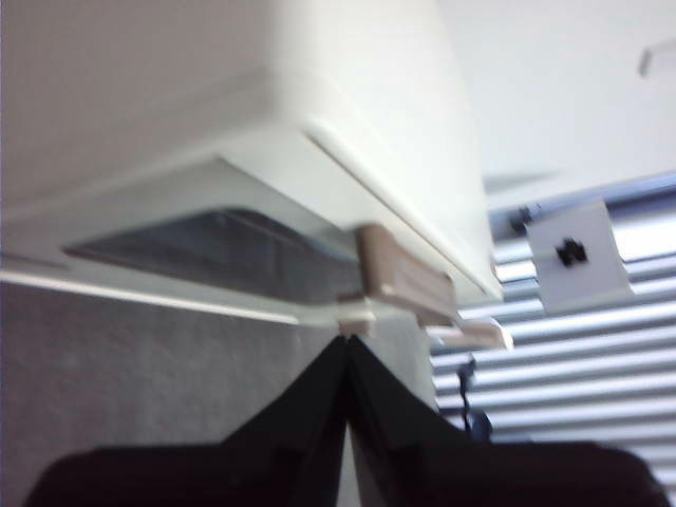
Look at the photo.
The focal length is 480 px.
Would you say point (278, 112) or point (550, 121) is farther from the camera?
Point (550, 121)
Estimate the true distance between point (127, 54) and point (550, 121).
Around 1034 mm
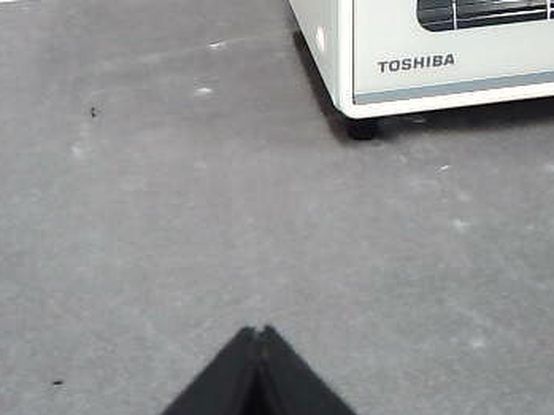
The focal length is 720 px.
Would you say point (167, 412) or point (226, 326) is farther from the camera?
Point (226, 326)
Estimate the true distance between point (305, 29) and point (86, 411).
Around 313 mm
